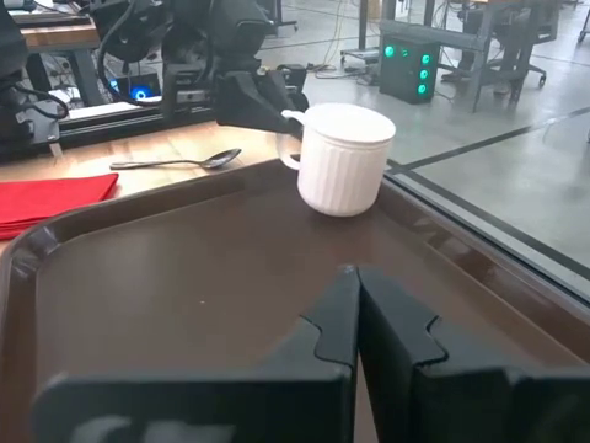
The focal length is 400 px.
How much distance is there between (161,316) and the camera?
0.308 metres

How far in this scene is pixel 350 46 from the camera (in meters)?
4.687

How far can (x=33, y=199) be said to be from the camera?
448 millimetres

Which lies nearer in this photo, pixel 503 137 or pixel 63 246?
pixel 63 246

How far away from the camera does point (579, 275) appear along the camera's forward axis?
5.109ft

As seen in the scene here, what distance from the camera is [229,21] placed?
428mm

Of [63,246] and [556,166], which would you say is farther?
[556,166]

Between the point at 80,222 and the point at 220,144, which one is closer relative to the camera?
the point at 80,222

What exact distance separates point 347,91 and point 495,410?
3.907 m

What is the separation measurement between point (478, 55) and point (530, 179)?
4.384ft

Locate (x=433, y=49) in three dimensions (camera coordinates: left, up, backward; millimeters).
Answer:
(-1138, 1409, -3171)

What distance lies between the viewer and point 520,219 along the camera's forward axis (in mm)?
1912

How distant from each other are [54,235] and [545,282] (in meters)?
0.427

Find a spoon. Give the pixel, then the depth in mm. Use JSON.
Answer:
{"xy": [178, 161], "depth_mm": 538}

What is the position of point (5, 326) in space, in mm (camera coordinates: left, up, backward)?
(192, -70, -278)

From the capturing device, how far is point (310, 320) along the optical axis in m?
0.072

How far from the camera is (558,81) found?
3796mm

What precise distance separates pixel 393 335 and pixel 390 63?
373.7 centimetres
